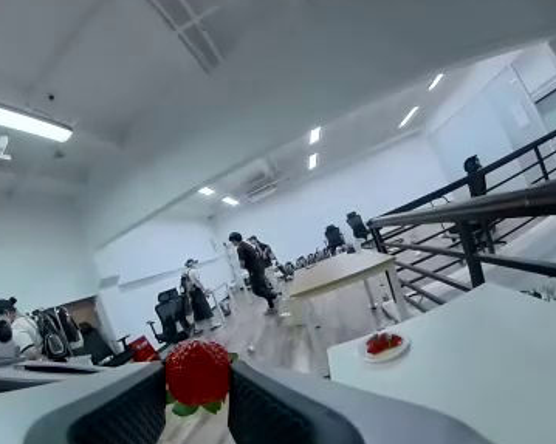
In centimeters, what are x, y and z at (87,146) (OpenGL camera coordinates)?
(-244.3, 112.2, -236.3)

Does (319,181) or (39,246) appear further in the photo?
(319,181)

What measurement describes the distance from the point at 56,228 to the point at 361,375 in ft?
12.309

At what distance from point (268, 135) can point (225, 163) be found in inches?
22.61

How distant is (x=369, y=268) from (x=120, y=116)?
3195 mm

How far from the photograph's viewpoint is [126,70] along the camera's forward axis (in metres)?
1.922

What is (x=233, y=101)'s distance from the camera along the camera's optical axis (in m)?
2.570

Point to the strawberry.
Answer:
[199,373]

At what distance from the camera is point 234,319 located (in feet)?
14.663

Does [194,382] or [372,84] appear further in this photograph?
[372,84]

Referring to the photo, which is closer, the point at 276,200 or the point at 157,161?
the point at 157,161

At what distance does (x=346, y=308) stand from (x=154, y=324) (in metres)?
2.938

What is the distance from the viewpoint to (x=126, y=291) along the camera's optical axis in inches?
123.57

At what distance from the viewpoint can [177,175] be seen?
2.647 meters

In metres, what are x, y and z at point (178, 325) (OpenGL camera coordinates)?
(-1.385, -1.530, -2.952)

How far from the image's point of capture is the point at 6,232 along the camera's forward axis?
5.102 ft

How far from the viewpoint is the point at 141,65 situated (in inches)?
78.91

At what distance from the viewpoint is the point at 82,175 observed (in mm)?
2685

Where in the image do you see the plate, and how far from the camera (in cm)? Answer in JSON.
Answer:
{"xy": [384, 348], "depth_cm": 60.6}
